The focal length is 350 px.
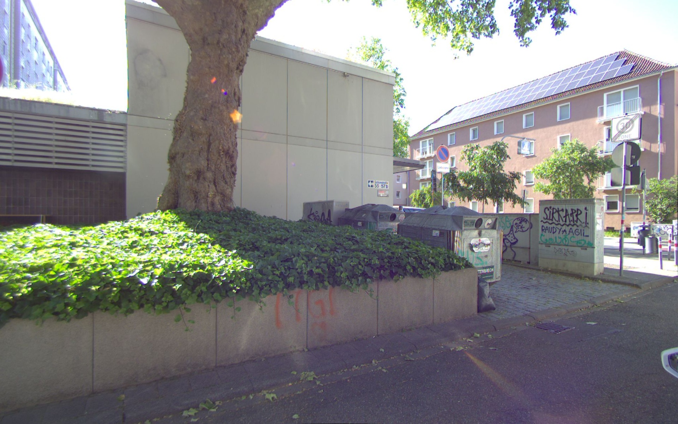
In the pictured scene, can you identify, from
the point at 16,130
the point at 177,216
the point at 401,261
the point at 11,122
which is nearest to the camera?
the point at 401,261

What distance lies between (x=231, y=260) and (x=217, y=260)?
0.15 metres

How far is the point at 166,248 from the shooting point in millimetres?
4020

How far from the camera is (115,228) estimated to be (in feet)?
16.4

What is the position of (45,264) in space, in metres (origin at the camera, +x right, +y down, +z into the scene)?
(-2.58, 0.41, 3.03)

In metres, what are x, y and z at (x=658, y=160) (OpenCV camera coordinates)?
(24.19, -3.94, 26.52)

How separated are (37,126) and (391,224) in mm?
9577

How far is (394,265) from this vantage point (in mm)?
4657

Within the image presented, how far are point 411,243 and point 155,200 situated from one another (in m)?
4.89

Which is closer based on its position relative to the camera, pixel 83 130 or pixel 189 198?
pixel 189 198

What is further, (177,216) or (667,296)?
(667,296)

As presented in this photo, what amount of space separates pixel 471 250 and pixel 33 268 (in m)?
6.00

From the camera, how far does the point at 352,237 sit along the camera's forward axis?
18.1 feet

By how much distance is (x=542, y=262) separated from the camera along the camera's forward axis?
9762 mm

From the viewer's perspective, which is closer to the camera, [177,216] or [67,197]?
[177,216]

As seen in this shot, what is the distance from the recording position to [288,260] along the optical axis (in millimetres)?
4009

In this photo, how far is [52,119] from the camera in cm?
934

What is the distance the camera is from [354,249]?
16.4 feet

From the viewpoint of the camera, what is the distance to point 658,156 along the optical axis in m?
26.5

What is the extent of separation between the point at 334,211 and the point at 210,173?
12.0ft

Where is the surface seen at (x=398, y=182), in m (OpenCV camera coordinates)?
(10.44, -5.62, 64.16)

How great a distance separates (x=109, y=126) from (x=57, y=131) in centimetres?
187

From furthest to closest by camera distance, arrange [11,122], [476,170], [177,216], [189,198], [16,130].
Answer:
1. [476,170]
2. [11,122]
3. [16,130]
4. [189,198]
5. [177,216]
